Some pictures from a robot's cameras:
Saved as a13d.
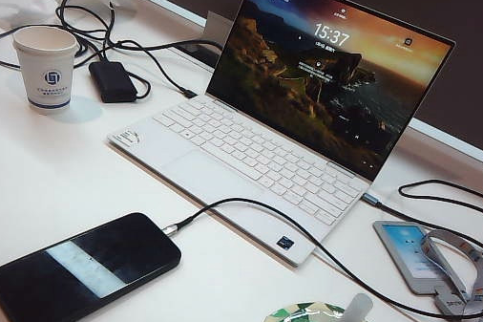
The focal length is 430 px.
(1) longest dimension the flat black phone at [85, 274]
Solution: 161 mm
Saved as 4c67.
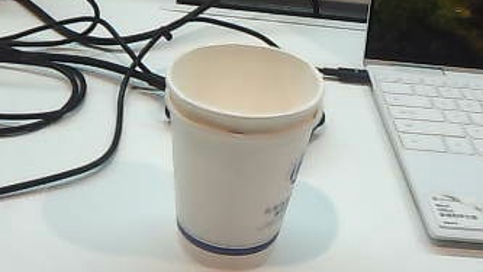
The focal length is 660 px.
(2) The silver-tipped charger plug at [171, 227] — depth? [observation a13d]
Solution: 465 mm
